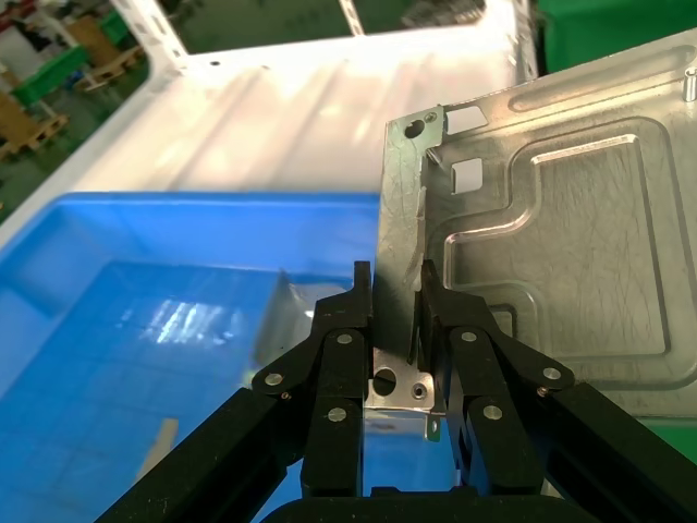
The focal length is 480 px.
### Less than 0.39 m from the camera: is that where pixel (386, 291) is? (Y/N)
Y

### checking depth order, pixel (66, 275) or pixel (463, 169) nearer the camera?
Pixel (463, 169) is the nearer one.

### Give me the depth of pixel (435, 227).
Depth: 0.186 m.

### At what distance from the camera does pixel (44, 435) appear?
0.314 m from the camera.

### Depth reading at pixel (57, 266)?
Roughly 0.378 m from the viewpoint.

### For this image, determine the depth of pixel (185, 275).
I'd say 0.389 m.

### Tell me how far it is between pixel (435, 227) and pixel (463, 169).
The distance is about 0.027 m.

